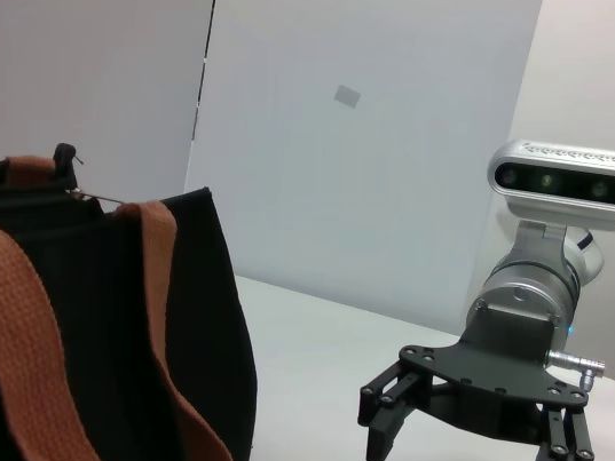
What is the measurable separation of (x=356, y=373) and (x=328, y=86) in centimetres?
40.3

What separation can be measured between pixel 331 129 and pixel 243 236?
0.19 m

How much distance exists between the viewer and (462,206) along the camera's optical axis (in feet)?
2.99

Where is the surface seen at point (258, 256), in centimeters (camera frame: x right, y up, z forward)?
(-6.8, -3.7, 96.6)

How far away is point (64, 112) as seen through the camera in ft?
2.34

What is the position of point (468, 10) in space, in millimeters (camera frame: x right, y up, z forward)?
(198, 270, 876)

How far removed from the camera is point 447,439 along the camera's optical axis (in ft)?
1.87

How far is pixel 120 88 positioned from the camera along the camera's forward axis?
0.78 metres

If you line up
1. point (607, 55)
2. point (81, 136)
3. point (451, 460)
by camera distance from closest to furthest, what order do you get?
1. point (451, 460)
2. point (81, 136)
3. point (607, 55)

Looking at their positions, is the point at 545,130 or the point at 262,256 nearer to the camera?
the point at 262,256

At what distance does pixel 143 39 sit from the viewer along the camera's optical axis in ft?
2.61

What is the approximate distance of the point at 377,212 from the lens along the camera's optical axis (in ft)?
3.05

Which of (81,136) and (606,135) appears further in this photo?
(606,135)

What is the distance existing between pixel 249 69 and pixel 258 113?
0.06m

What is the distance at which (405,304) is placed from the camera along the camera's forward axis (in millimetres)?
943

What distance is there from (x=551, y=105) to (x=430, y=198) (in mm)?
820

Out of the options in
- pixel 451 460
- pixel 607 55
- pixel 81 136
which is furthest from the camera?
pixel 607 55

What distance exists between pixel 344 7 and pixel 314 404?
1.751 feet

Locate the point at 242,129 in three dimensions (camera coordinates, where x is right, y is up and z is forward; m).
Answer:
(-0.088, 0.135, 0.939)

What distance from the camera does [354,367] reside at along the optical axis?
2.276 ft

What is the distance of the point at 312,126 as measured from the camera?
925 millimetres

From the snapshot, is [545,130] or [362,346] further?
[545,130]

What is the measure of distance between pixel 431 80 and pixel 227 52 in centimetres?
26.7
